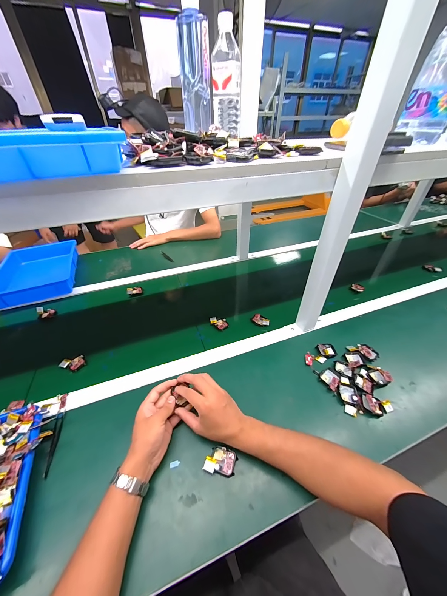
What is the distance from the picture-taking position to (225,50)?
1.559 feet

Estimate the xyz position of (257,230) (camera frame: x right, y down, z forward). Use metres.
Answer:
(0.304, -0.610, 1.938)

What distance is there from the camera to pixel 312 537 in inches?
30.49

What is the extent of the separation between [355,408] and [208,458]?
1.010 ft

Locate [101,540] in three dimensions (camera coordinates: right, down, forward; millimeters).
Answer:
(-156, 310, 276)

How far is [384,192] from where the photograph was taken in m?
1.330

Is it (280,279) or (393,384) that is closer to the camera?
(393,384)

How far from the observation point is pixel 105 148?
25.7cm

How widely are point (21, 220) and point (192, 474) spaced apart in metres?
0.464

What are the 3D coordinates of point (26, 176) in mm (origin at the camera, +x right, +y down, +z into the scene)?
(-223, -137, 244)

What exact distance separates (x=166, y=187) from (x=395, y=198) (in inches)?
69.73

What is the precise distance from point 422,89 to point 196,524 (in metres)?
0.922

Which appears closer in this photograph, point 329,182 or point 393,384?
point 329,182

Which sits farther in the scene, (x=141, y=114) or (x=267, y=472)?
(x=141, y=114)

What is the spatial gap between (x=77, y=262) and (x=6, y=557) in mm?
851

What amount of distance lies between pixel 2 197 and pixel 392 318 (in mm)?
897

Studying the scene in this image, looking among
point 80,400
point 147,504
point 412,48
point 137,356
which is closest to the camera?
point 412,48

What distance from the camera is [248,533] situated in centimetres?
31.8

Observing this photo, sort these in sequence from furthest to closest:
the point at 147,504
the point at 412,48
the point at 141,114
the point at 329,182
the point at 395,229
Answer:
the point at 395,229 > the point at 141,114 > the point at 329,182 > the point at 147,504 > the point at 412,48

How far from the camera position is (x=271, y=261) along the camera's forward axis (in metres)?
0.855

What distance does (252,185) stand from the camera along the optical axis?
1.153ft

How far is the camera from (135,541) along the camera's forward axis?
1.005 feet

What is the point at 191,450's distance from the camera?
0.395 meters
